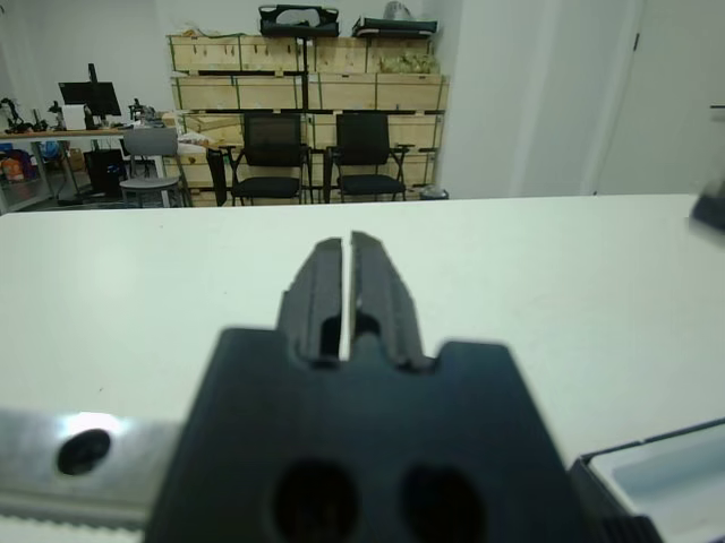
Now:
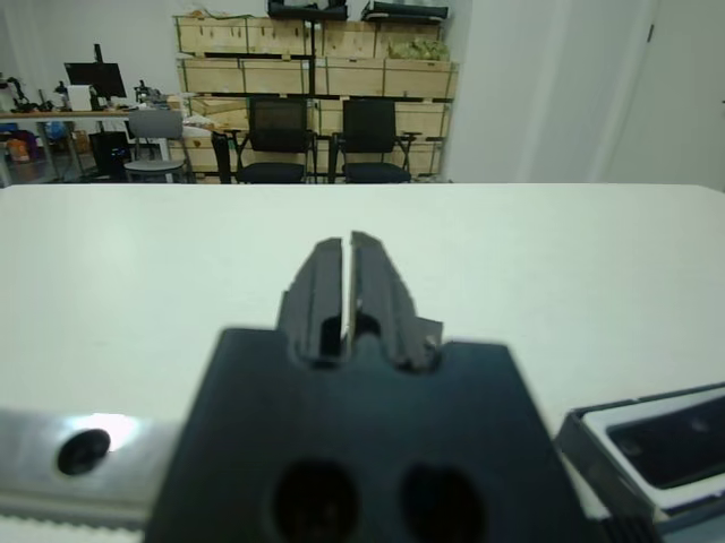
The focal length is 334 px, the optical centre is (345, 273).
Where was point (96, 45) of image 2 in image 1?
[90, 65]
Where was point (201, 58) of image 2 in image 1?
[195, 76]
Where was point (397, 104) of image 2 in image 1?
[389, 117]
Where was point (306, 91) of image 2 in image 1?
[299, 106]
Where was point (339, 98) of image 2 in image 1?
[332, 113]
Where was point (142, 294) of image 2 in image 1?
[135, 330]
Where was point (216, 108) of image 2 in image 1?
[211, 124]
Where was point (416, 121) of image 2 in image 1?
[409, 133]
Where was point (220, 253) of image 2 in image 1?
[215, 282]
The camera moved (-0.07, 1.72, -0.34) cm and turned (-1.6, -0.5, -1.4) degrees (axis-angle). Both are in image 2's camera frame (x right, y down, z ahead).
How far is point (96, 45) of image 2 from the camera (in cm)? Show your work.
In image 1: (90, 65)
Lens distortion: small
With the camera's turn undone = (90, 65) rotated by (1.6, 0.5, 1.4) degrees = (95, 47)
Disparity in y = 47 − 45 = 2 px, too small to triangulate
Estimated depth ≈ 277.8 cm
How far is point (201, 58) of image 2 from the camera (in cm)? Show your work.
In image 1: (195, 76)
Lens distortion: small
With the camera's turn undone = (195, 76) rotated by (1.6, 0.5, 1.4) degrees = (201, 60)
Disparity in y = 60 − 58 = 2 px, too small to triangulate
Estimated depth ≈ 227.1 cm
